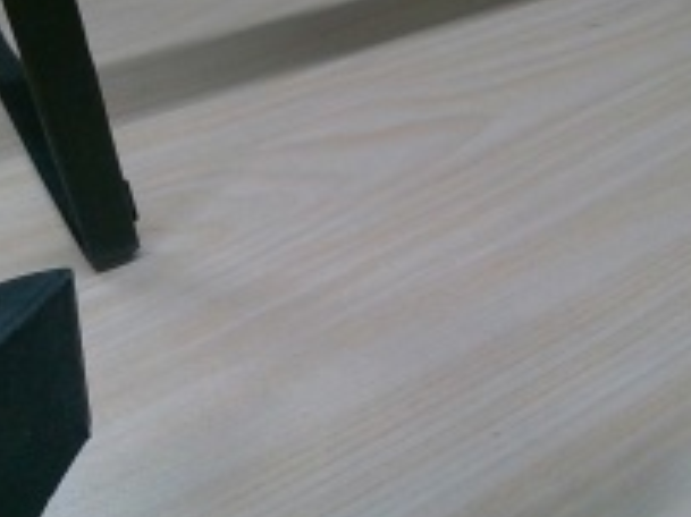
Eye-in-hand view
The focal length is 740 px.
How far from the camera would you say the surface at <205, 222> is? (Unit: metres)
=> 0.207
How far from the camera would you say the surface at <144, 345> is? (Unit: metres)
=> 0.173
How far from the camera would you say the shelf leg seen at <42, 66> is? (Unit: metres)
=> 0.157
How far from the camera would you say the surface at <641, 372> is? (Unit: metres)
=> 0.167
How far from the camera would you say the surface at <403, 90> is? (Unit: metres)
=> 0.262
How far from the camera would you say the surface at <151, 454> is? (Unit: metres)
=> 0.152
